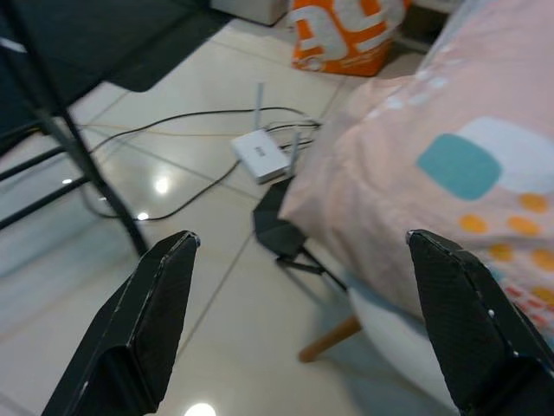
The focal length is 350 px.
The distance between the lens and the spot at pixel (x=312, y=42) is 1092 millimetres.
The Euclidean distance from the spot at pixel (x=148, y=126) to the small white box located at (x=260, y=153) measures 333 millimetres.
Looking at the spot at pixel (x=148, y=126) and the spot at pixel (x=153, y=266), the one further back is the spot at pixel (x=148, y=126).
The distance from the camera to the small white box located at (x=260, y=153) exceeds that to the spot at pixel (x=480, y=97) by 613 millimetres.
The spot at pixel (x=21, y=160) sits 881 millimetres from the camera.
Measured point to point, the spot at pixel (x=480, y=97) and the spot at pixel (x=312, y=42) are 904 millimetres apart.
